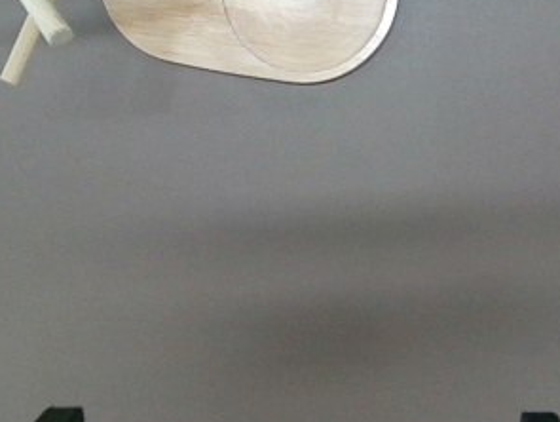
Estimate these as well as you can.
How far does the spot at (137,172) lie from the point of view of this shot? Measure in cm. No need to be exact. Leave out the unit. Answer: 57
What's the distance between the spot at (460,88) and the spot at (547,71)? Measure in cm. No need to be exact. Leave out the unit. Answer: 6
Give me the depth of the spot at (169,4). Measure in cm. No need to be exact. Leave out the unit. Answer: 53
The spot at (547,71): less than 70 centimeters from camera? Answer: yes
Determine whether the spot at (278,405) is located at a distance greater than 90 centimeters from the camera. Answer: no
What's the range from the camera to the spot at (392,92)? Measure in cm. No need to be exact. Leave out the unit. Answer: 53
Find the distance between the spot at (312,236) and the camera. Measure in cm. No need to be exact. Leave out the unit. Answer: 56
